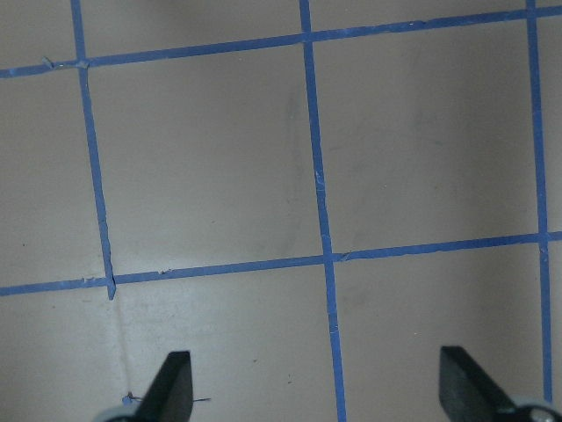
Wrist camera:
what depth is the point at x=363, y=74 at Roughly 17.2 in.
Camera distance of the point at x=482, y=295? Roughly 18.0 in.
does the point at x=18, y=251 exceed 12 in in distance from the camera Yes.
